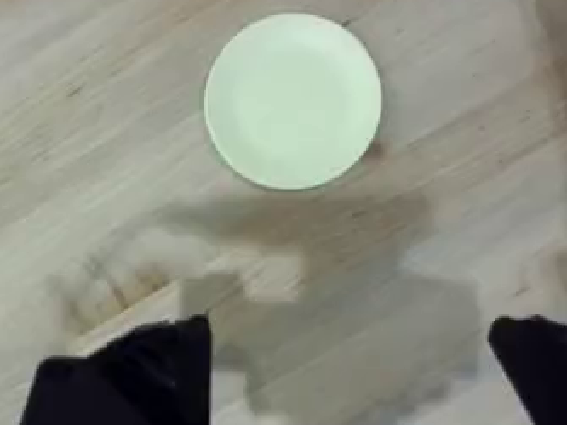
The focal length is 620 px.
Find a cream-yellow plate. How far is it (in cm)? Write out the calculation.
Position in the image: (293, 90)
Endpoints: (205, 102), (380, 102)
Size in the image = 380 - 205 = 175 px
Physical size ~ 11.4 cm
Distance from the camera = focal length * physical size / size in the image = 620 * 11.4 / 175 = 40.4 cm
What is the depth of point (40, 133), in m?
0.425
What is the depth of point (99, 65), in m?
0.421
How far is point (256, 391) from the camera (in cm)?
41.7
